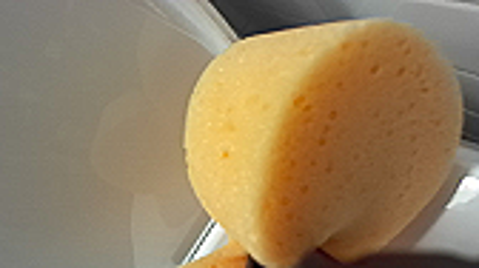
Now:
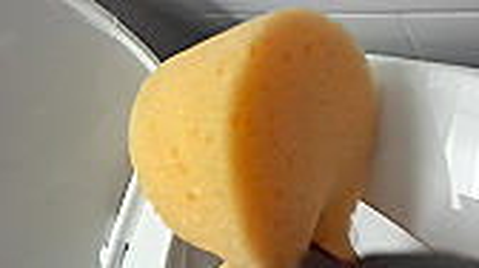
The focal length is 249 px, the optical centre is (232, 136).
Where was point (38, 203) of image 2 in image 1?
[103, 250]
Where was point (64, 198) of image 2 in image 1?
[131, 244]
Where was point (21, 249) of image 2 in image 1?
out of view
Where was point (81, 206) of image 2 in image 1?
[147, 252]
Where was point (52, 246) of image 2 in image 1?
out of view
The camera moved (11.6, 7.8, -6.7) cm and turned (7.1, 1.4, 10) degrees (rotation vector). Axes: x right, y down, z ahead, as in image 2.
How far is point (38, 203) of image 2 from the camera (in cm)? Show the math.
In image 1: (103, 250)
Lens distortion: small
With the camera's turn undone = (103, 250) rotated by (-7.1, -1.4, -10) degrees = (112, 315)
Parallax in y = 315 - 203 = 112 px
Pixels from centre = 315 - 136 = 179 px
Depth = (focal length · move down - pixels from centre · move ahead) / parallax = (249 · 7.8 - 179 · (-6.7)) / 112 = (1942.2 - (-1199.3)) / 112 = 3141.5 / 112 = 28.0 cm
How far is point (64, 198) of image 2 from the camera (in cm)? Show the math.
In image 1: (131, 244)
Lens distortion: small
With the camera's turn undone = (131, 244) rotated by (-7.1, -1.4, -10) degrees = (141, 302)
Parallax in y = 302 - 198 = 104 px
Pixels from centre = 302 - 136 = 166 px
Depth = (focal length · move down - pixels from centre · move ahead) / parallax = (249 · 7.8 - 166 · (-6.7)) / 104 = (1942.2 - (-1112.2)) / 104 = 3054.4 / 104 = 29.4 cm
